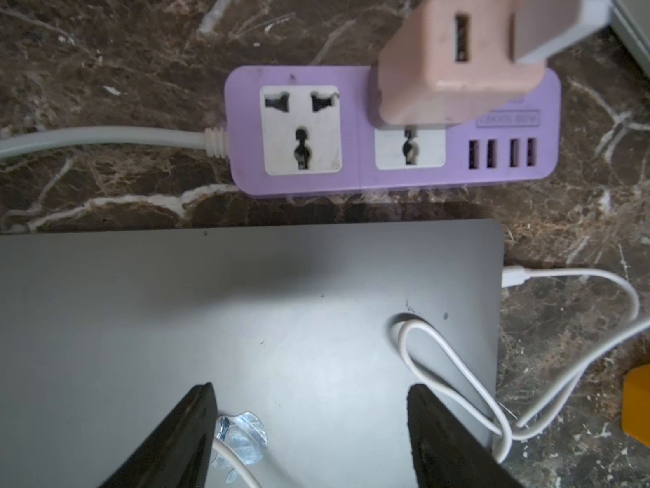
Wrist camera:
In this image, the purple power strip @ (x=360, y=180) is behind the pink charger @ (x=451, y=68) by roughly 1.7 inches.
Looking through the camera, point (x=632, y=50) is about 7.0 inches away.
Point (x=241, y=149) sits 4.5 inches from the camera.
